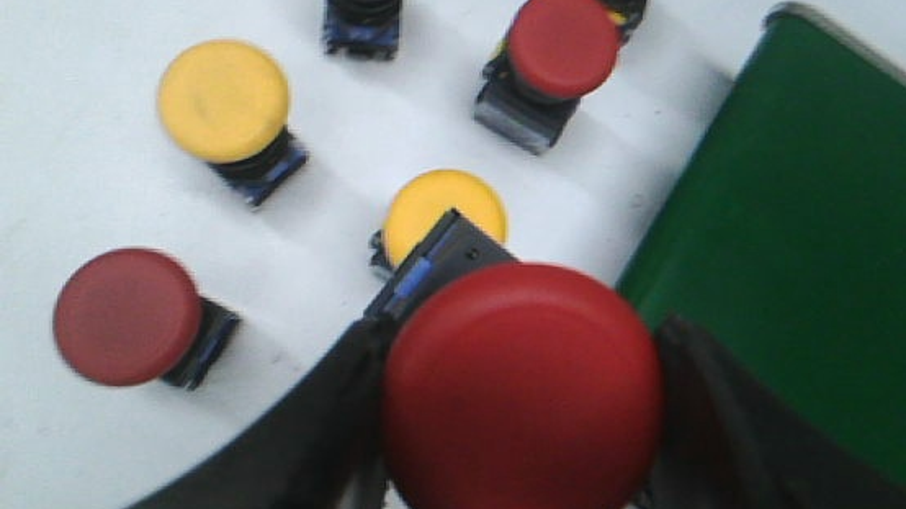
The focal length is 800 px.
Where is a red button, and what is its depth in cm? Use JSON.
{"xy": [520, 416], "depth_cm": 10.9}
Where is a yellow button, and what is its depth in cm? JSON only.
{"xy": [223, 102], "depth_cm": 24.4}
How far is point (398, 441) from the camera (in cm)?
11.1
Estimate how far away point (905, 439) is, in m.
0.269
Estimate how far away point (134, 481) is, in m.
0.283
